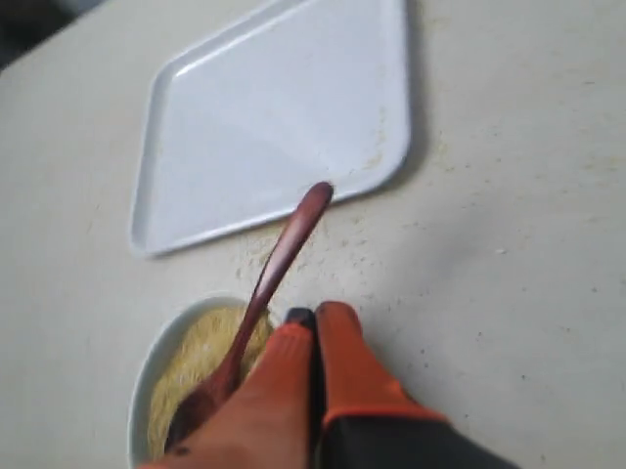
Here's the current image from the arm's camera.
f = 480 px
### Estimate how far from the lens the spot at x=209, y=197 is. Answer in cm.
around 38.7 cm

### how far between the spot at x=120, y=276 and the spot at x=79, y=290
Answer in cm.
around 6.0 cm

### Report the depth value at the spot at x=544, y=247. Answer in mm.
around 238 mm

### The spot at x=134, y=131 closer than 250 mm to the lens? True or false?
false

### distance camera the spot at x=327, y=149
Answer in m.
around 0.333 m

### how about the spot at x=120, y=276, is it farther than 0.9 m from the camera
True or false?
false

